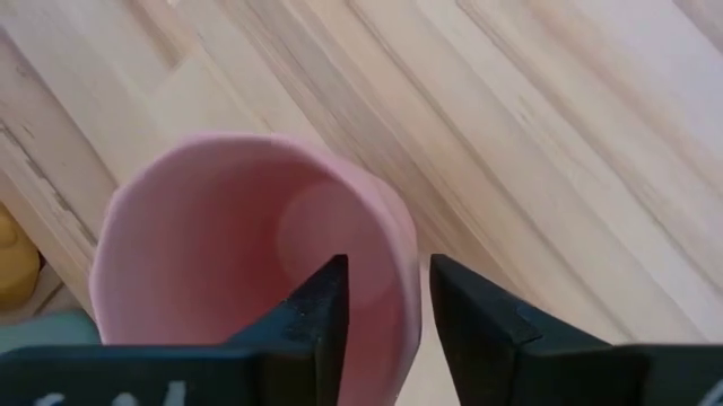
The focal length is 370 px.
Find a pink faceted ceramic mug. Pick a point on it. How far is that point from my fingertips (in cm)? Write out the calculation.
Where the fingertips would meet: pixel (396, 268), depth ≈ 10.9 cm
Pink faceted ceramic mug: pixel (250, 204), depth ≈ 14.5 cm
Ahead = object depth − fingertip depth = 14.5 − 10.9 = 3.6 cm
Right of the fingertips ≈ -5.4 cm
Down from the fingertips ≈ -1.9 cm
Distance = √(ahead² + right² + down²) = √(3.6² + (-5.4)² + (-1.9)²) = 6.8 cm
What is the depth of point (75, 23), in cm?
21.3
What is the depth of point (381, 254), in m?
0.17
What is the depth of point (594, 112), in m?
0.15
